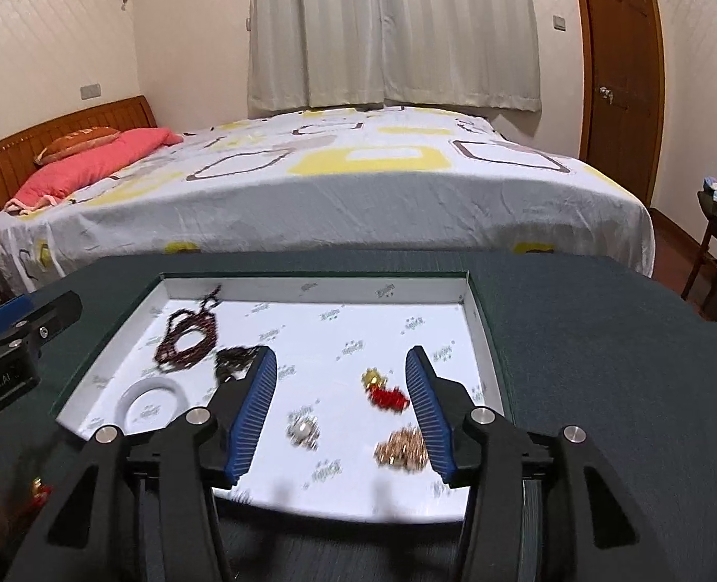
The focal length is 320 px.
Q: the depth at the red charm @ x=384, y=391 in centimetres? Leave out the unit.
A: 22.1
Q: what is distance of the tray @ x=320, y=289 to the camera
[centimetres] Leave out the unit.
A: 30.7
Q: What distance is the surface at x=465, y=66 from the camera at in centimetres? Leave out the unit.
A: 133.1
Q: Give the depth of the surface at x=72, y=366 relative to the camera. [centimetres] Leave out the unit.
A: 24.5
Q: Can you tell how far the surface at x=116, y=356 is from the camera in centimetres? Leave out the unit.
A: 24.5
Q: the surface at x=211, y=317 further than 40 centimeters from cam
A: No.
